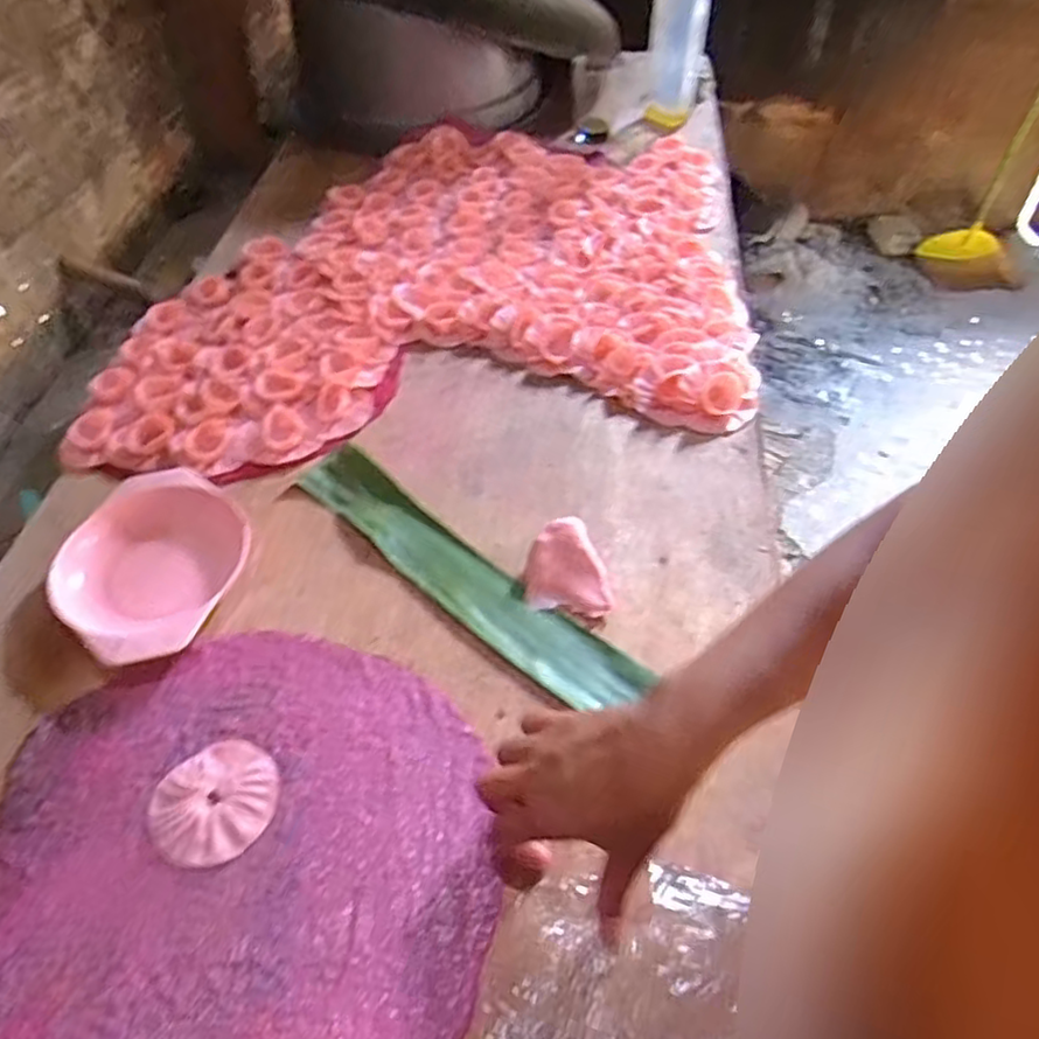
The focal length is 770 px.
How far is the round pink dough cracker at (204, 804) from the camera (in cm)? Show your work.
Opposite edges: (148, 804), (277, 804)
Real span ≈ 8.4 cm
Apparent span = 277 - 148 = 129 px
Distance from the camera = focal length · real span / apparent span = 770 · 8.4 / 129 = 50.1 cm
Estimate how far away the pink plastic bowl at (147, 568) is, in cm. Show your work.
Opposite edges: (228, 496), (83, 645)
Real span ≈ 16.9 cm
Apparent span = √((228 - 83)² + (645 - 496)²) = 208 px
Distance from the camera = focal length · real span / apparent span = 770 · 16.9 / 208 = 62.6 cm
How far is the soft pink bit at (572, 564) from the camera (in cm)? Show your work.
Opposite edges: (570, 516), (570, 615)
Real span ≈ 7.9 cm
Apparent span = 615 - 516 = 99 px
Distance from the camera = focal length · real span / apparent span = 770 · 7.9 / 99 = 61.4 cm
